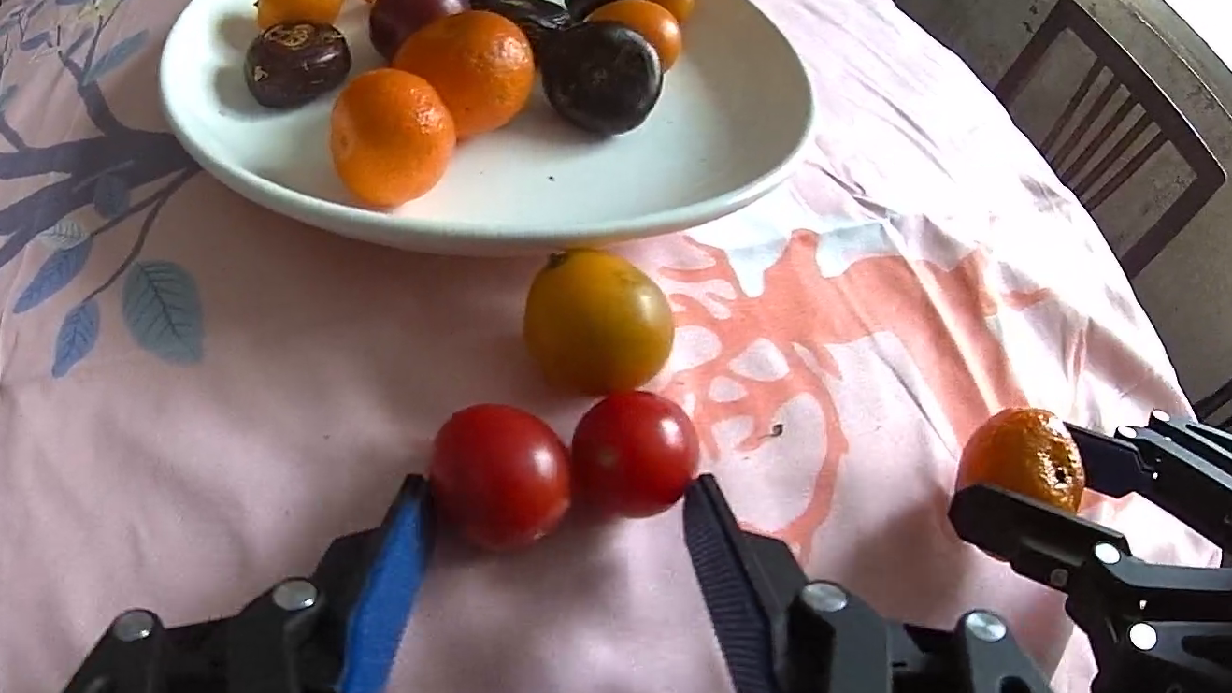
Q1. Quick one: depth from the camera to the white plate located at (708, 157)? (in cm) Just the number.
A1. 19.6

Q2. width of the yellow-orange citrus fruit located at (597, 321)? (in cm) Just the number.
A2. 3.5

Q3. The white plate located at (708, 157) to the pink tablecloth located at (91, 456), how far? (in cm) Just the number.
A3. 22.0

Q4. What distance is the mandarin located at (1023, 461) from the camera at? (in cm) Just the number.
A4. 11.4

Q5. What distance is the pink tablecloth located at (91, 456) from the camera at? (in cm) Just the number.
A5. 11.4

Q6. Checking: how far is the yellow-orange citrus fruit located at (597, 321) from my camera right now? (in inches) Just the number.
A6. 4.9

